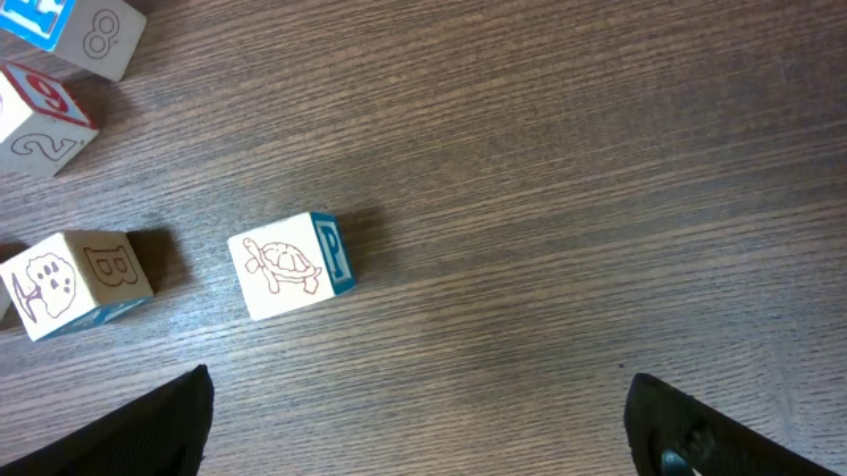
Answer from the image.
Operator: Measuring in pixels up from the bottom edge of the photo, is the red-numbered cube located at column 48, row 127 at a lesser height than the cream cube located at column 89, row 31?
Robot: yes
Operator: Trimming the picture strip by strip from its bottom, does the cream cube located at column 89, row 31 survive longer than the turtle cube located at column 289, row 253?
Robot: yes
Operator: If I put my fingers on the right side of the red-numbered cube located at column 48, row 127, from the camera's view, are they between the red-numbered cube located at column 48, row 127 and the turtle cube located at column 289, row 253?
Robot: yes
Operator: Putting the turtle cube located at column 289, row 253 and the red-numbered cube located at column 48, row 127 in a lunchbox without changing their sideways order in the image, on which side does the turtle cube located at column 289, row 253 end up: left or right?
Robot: right
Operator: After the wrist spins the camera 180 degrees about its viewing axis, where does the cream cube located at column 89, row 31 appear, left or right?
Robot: right
